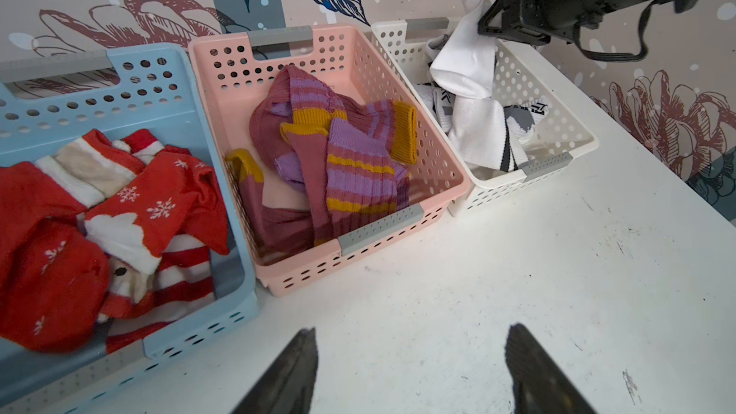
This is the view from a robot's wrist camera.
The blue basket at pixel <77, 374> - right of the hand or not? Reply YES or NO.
NO
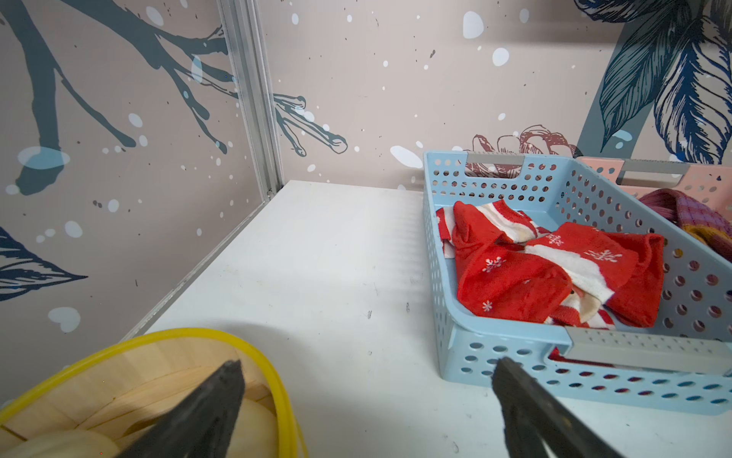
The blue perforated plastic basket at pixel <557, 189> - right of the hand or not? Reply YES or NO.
YES
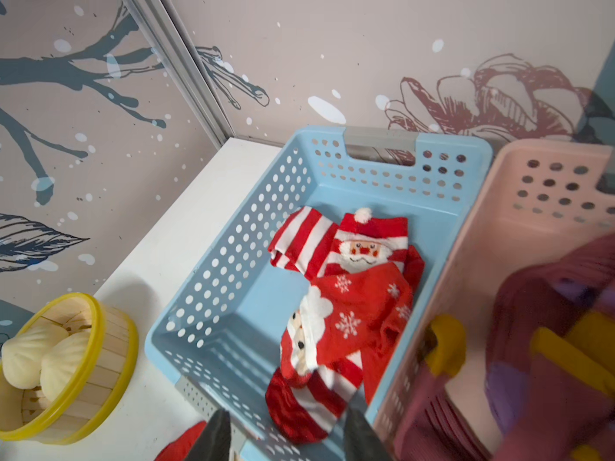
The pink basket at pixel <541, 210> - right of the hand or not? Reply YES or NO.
YES
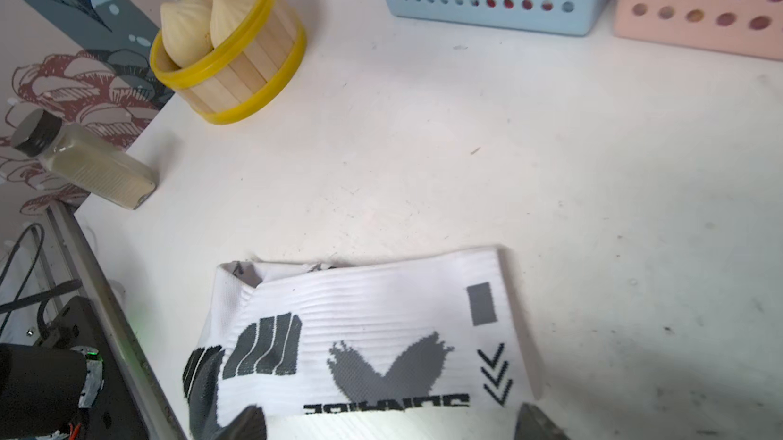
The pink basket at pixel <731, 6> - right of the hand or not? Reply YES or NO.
YES
